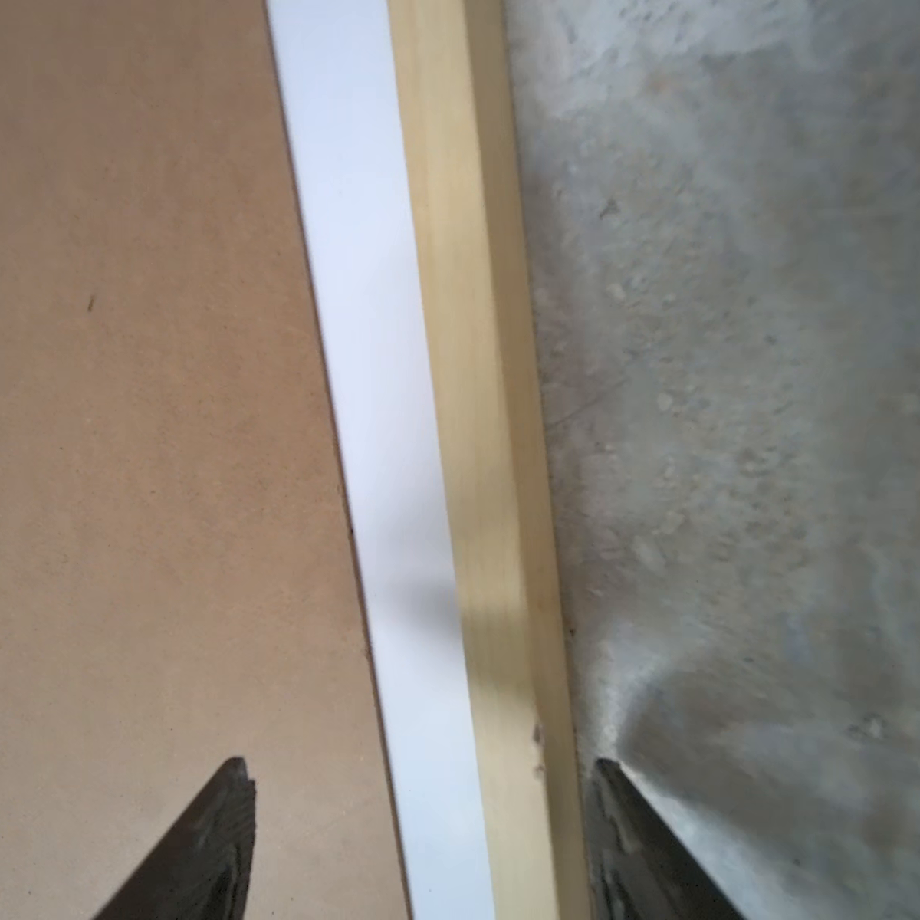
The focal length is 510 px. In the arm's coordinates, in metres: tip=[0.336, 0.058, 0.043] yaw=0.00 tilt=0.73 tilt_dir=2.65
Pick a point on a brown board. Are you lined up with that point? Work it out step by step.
Brown board: pixel (44, 608)
Going straight down, the gripper lands at: (487, 726)
Gap right in the picture ~ -0.164 m
Gap up in the picture ~ 0.000 m
Picture right, in the arm's axes = (cos(yaw), sin(yaw)) = (cos(0.00), sin(0.00)) = (1.000, 0.000)
Picture up, in the arm's axes = (-sin(yaw), cos(yaw)) = (0.000, 1.000)
Move = gap right * picture right + gap up * picture up = -0.164 * (1.000, 0.000) + 0.000 * (0.000, 1.000) = (-0.164, 0.000) m
Target = tip + move = (0.336, 0.058) + (-0.164, 0.000) = (0.172, 0.058) m
Distance to move = sqrt((-0.164)**2 + 0.000**2) = 0.164 m
Lined up (within 0.02 m)? 0.164 >= 0.02, so no
